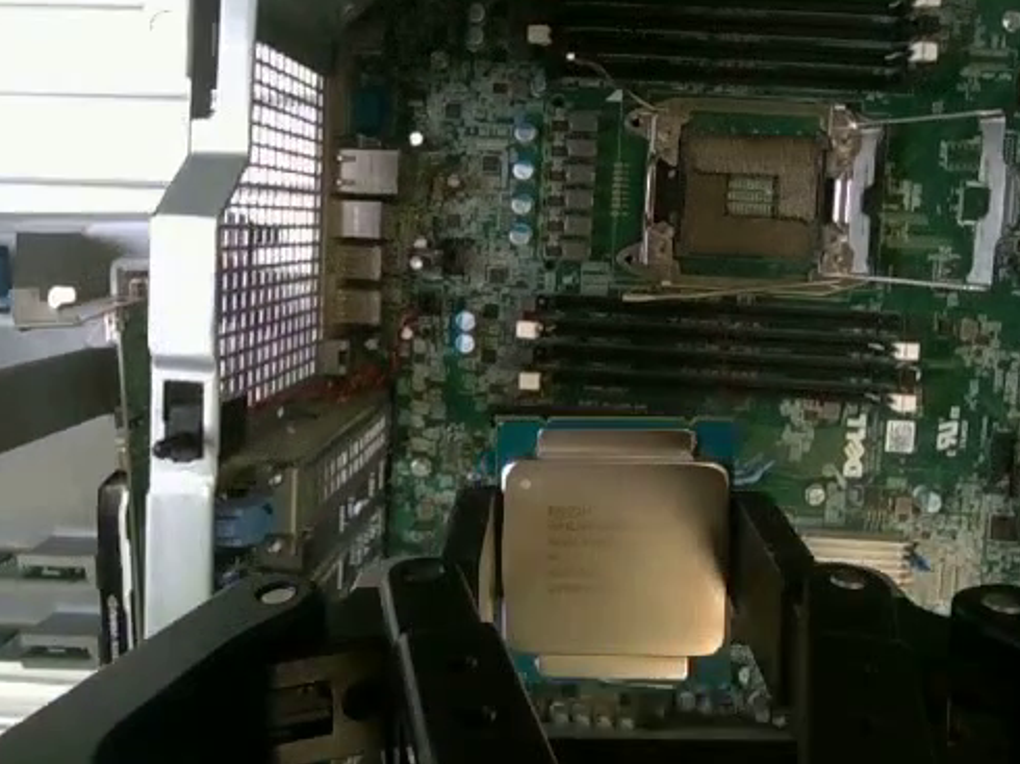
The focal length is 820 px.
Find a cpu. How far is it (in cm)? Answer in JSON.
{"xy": [617, 563], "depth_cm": 13.4}
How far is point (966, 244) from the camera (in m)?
0.331
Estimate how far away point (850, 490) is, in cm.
33.9
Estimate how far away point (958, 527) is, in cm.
33.6
